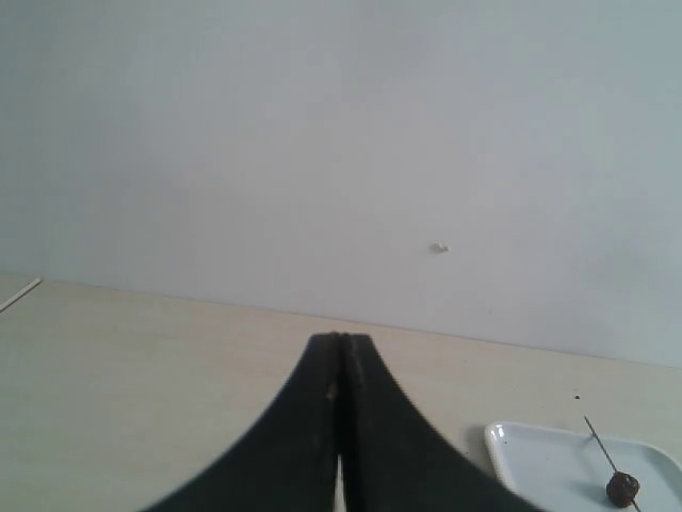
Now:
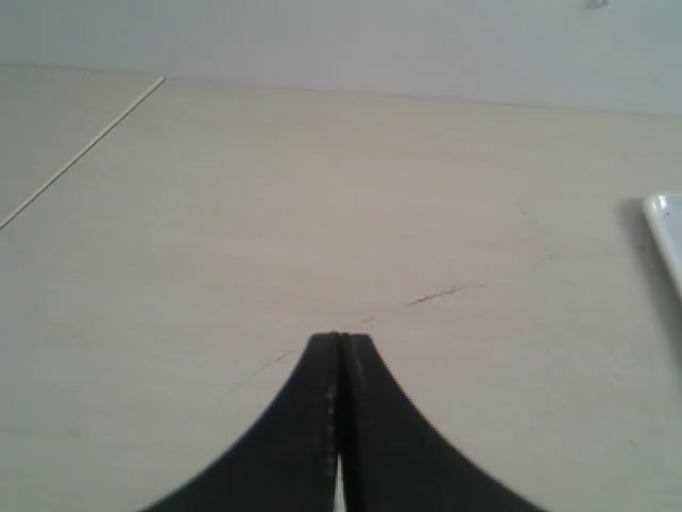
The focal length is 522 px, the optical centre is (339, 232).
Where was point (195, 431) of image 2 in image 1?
out of view
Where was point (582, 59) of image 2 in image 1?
[432, 293]
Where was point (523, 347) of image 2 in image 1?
out of view
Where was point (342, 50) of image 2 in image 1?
[229, 267]
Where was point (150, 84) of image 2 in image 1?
[28, 285]
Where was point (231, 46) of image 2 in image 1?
[121, 255]
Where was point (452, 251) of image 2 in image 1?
hidden
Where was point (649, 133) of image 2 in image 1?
[489, 361]
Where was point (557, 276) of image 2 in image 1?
hidden
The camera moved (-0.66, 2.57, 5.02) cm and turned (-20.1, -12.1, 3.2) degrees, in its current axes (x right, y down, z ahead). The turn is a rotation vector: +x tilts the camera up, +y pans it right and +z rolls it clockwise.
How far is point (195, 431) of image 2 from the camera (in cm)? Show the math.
In image 1: out of view, so can't triangulate
Depth by eye ≈ 29.8 cm
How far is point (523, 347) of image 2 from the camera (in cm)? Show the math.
In image 1: out of view, so can't triangulate
Depth by eye ≈ 34.7 cm
